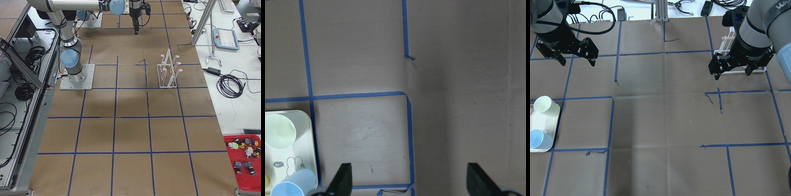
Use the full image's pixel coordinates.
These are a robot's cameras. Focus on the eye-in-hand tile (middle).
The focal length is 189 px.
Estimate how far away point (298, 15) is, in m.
0.443
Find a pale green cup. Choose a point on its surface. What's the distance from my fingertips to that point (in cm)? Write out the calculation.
Where the fingertips would meet: pixel (411, 166), depth ≈ 16.0 cm
Pale green cup: pixel (279, 131), depth ≈ 43.9 cm
Ahead = object depth - fingertip depth = 43.9 - 16.0 = 27.9 cm
Right of the fingertips ≈ -28.5 cm
Down from the fingertips ≈ 1.8 cm
Straight-line distance = √(ahead² + right² + down²) = √(27.9² + (-28.5)² + 1.8²) = 39.9 cm
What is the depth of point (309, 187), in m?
0.440
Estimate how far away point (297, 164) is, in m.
0.488
